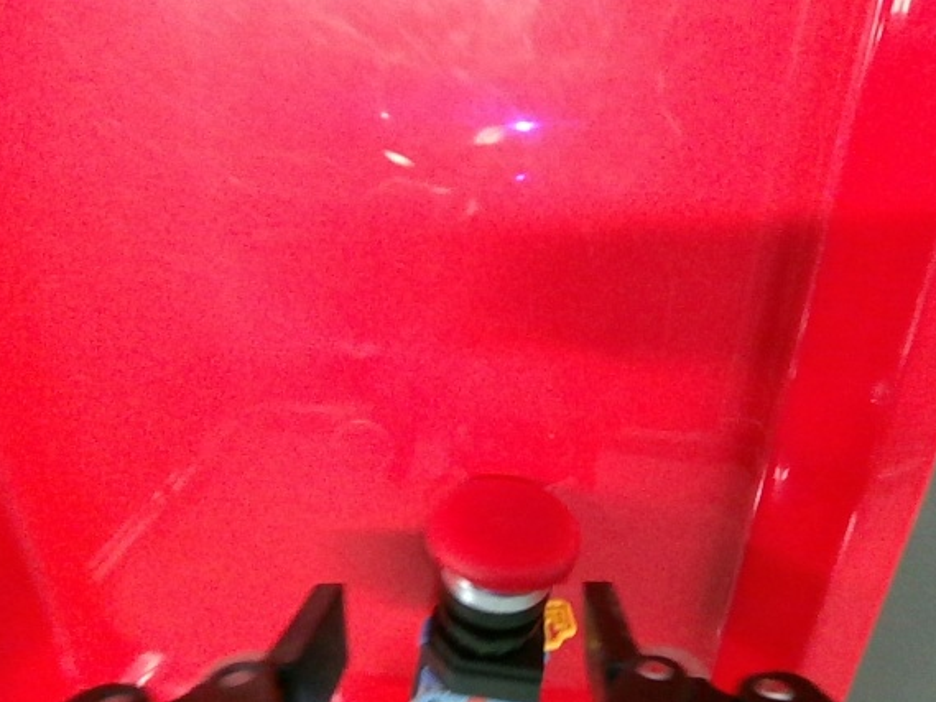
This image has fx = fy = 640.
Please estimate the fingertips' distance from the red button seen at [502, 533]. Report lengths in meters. About 0.03 m straight-line.
